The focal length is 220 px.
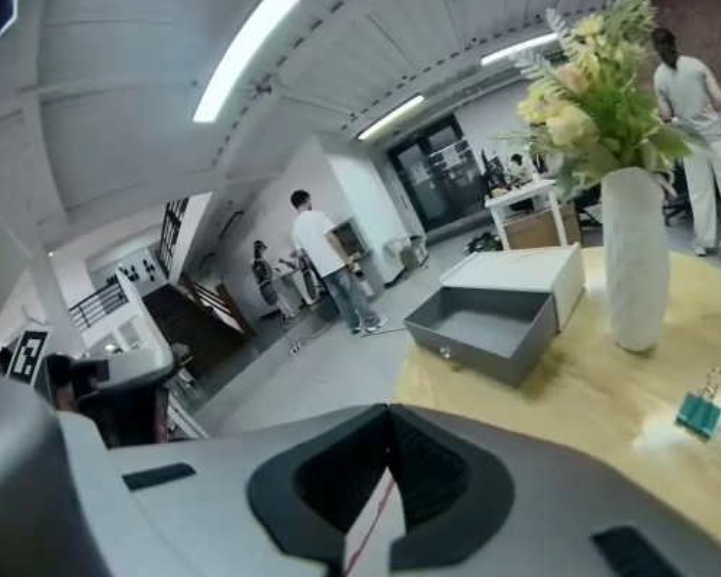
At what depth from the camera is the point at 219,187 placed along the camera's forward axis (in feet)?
9.491

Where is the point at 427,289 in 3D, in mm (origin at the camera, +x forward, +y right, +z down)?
(2685, 845, 5)

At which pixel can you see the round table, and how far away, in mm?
(585, 382), 151 mm

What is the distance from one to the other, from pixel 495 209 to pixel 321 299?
316.4 cm

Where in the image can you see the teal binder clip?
(701, 412)

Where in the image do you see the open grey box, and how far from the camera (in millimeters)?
(489, 313), 358 millimeters

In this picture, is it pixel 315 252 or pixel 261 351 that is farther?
pixel 261 351

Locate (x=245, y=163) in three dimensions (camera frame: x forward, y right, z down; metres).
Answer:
(3.010, -1.806, -1.935)

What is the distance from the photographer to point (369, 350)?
2.032 metres

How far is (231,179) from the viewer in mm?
2994

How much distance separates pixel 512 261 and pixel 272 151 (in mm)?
3857

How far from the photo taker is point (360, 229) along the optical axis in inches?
133.33

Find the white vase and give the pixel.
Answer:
(636,276)

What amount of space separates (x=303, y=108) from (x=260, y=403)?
11.961ft

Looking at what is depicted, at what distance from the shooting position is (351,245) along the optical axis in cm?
347.7

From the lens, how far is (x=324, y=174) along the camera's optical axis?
10.750 feet

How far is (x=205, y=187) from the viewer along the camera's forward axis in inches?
105.00

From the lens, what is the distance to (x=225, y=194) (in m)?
3.647

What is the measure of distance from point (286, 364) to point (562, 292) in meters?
3.040

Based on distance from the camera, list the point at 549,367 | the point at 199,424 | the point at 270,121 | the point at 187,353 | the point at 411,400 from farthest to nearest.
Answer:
the point at 187,353 → the point at 270,121 → the point at 199,424 → the point at 411,400 → the point at 549,367

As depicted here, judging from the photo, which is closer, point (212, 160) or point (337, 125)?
point (212, 160)
